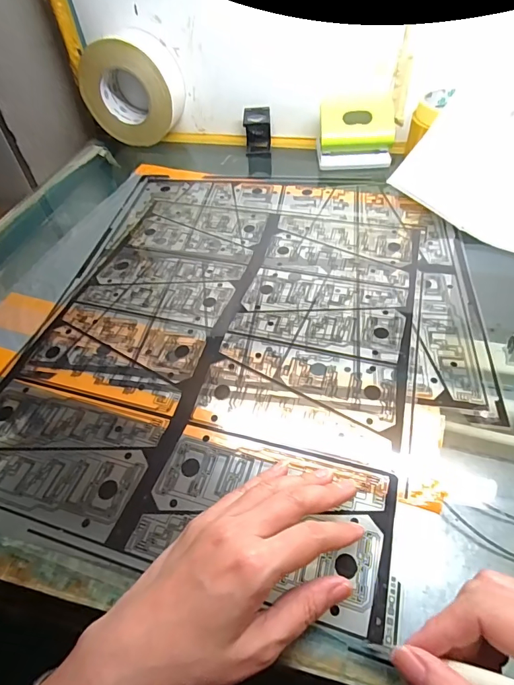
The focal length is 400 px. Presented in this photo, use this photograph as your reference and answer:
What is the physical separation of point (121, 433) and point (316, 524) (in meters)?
0.17

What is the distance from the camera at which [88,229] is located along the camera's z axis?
49.5cm

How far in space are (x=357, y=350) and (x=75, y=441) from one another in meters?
0.24

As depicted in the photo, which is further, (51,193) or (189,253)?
(51,193)

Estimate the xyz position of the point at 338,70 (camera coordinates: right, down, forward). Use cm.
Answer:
(11.9, -39.7, 58.5)

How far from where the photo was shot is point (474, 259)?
577mm

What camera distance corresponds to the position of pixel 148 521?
26.7 cm

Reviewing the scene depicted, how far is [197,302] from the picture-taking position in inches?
15.87

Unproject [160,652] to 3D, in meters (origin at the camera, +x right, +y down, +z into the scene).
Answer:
(-0.045, 0.145, 0.187)

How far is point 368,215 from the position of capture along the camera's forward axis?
488 mm

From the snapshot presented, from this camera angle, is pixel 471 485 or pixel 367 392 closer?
pixel 367 392

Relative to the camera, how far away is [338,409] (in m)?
0.31

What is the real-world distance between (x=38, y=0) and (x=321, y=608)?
91.9cm

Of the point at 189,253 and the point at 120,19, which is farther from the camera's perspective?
the point at 120,19

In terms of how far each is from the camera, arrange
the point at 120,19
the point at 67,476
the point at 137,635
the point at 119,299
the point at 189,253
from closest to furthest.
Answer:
the point at 137,635 < the point at 67,476 < the point at 119,299 < the point at 189,253 < the point at 120,19

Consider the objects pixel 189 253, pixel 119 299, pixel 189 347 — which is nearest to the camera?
pixel 189 347

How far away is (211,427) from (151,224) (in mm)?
303

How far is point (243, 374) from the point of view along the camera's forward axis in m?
0.34

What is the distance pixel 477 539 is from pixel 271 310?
0.31 metres

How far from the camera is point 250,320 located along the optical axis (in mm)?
381

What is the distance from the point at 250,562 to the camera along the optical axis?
7.83 inches

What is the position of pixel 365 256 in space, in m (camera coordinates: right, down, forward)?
(0.118, -0.094, 0.435)

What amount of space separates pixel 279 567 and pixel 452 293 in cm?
30.6
